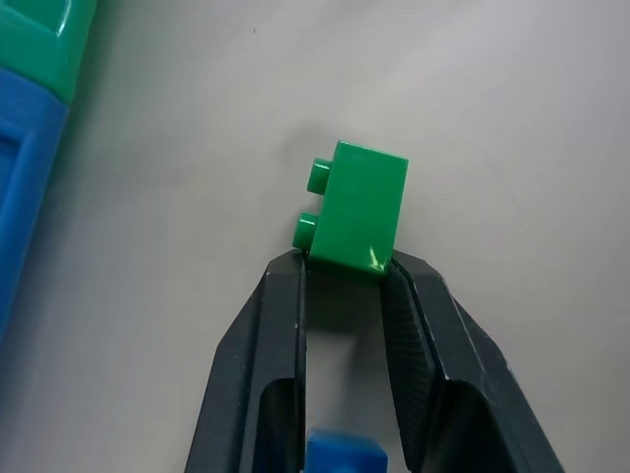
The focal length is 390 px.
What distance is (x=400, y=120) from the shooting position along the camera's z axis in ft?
0.393

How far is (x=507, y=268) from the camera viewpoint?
0.343ft

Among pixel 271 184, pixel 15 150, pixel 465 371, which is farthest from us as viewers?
pixel 271 184

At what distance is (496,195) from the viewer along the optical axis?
0.112 m

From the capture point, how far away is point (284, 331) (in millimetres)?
67

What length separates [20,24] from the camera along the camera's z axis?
0.090m

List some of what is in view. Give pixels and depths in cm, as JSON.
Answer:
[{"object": "green block", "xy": [356, 211], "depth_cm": 9.0}]

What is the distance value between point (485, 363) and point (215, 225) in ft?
0.264

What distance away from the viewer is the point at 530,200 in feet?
0.367

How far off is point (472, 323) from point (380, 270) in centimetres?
2.4

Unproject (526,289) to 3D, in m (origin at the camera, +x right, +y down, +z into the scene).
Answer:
(0.057, 0.014, 0.103)

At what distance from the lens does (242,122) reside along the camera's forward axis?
0.123 metres

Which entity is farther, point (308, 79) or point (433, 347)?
point (308, 79)

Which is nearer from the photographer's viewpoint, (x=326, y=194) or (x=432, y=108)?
(x=326, y=194)

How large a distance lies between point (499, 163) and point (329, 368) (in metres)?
0.078

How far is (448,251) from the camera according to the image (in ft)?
0.342

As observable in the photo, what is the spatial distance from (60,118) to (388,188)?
84 millimetres

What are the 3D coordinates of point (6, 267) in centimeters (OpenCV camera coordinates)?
(-6.8, 0.7, 8.4)
